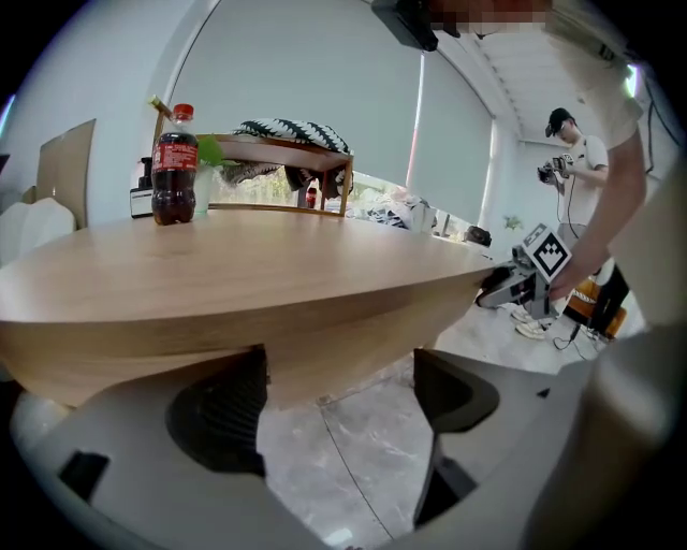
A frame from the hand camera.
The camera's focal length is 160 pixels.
Check the photo: how much farther is the spot at x=450, y=201 than the coffee table at x=246, y=274? Use a full sentence.
The spot at x=450, y=201 is more remote from the camera than the coffee table at x=246, y=274 by 1468 millimeters.
in the picture how much farther away the spot at x=464, y=158 is than the spot at x=321, y=160
Use a full sentence.
Compared with the spot at x=321, y=160, the spot at x=464, y=158 is farther from the lens by 831 millimeters.
i need the depth for the spot at x=477, y=314
Use a full sentence.
In camera coordinates, the spot at x=477, y=314 has a depth of 984 millimeters.
Please compare the spot at x=368, y=164 and the spot at x=399, y=271 and say which is nearer to the camera. Use a full sentence.
Comparing the spot at x=368, y=164 and the spot at x=399, y=271, the smaller distance from the camera belongs to the spot at x=399, y=271.
In this photo, does the spot at x=365, y=277 lie less than 40 millimeters from the point the shot was taken from? True or false?
False.
How far is it from the coffee table at x=246, y=274 over to the spot at x=464, y=158? Use a full sentence.
In the real scene, the coffee table at x=246, y=274 and the spot at x=464, y=158 are separated by 2391 millimeters, point to point.
